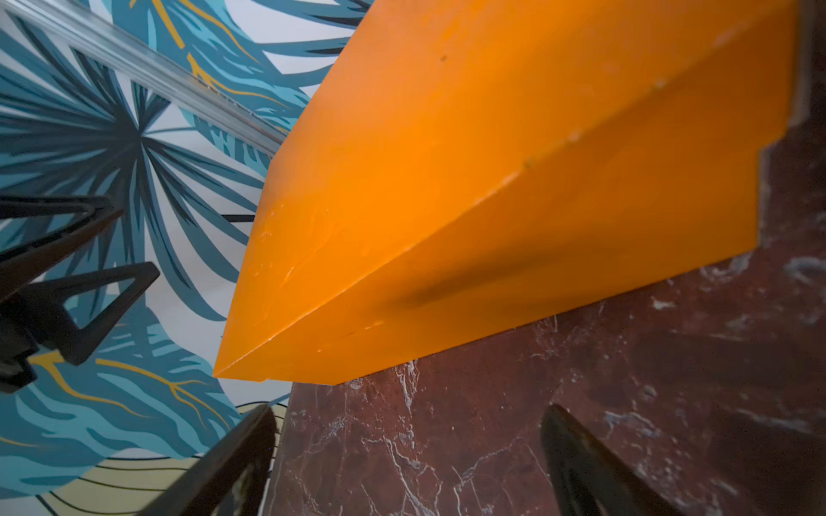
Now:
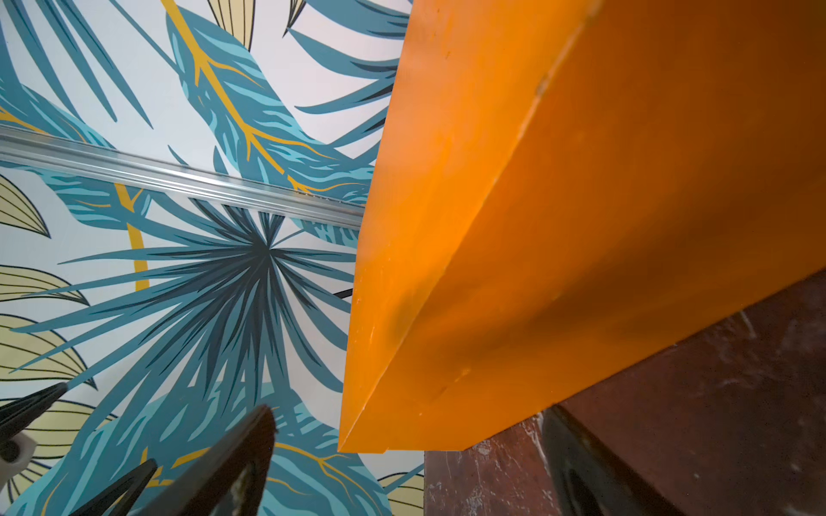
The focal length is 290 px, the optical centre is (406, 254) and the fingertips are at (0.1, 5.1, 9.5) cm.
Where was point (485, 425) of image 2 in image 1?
[364, 367]
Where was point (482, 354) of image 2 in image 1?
[399, 311]
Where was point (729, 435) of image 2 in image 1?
[526, 385]
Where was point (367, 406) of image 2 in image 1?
[272, 339]
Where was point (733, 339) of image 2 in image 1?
[546, 330]
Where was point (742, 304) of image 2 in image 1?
[557, 311]
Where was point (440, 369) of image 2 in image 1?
[358, 317]
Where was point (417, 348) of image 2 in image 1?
[350, 298]
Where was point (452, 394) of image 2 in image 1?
[354, 339]
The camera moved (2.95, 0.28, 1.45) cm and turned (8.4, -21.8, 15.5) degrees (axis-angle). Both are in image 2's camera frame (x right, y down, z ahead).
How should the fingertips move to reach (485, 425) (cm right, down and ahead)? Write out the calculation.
Match in image 1: (364, 367)
Lens distortion: small
Corrected for the turn = (364, 367) rotated by (-8.4, 21.8, -15.5) degrees = (518, 417)
Disparity in x = 518 - 485 = 33 px
Pixels from centre = 518 - 406 = 112 px
Depth = (focal length * move right - pixels from centre * move ahead) / disparity = (290 * 2.95 - 112 * 1.45) / 33 = (855.5 - 162.4) / 33 = 693.1 / 33 = 21.0 cm
Right of the camera: about 5.7 cm
Down from the camera: about 11.6 cm
Offset = (right, down, depth) - fingertips = (5.7, 11.6, 21.0) - (0.1, 5.1, 9.5) = (5.6, 6.5, 11.5) cm
Between the fingers? no
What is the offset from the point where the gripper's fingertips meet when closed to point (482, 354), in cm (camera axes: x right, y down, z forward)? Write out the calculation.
Match in image 1: (399, 311)
Lens distortion: small
Corrected for the turn = (399, 311) rotated by (-8.4, 21.8, -15.5) degrees = (539, 347)
Disparity in x = 539 - 482 = 57 px
Pixels from centre = 539 - 406 = 133 px
Depth = (focal length * move right - pixels from centre * move ahead) / disparity = (290 * 2.95 - 133 * 1.45) / 57 = (855.5 - 192.85) / 57 = 662.65 / 57 = 11.6 cm
Right of the camera: about 3.1 cm
Down from the camera: about 3.7 cm
Offset = (right, down, depth) - fingertips = (3.1, 3.7, 11.6) - (0.1, 5.1, 9.5) = (3.0, -1.4, 2.1) cm
Between the fingers? no
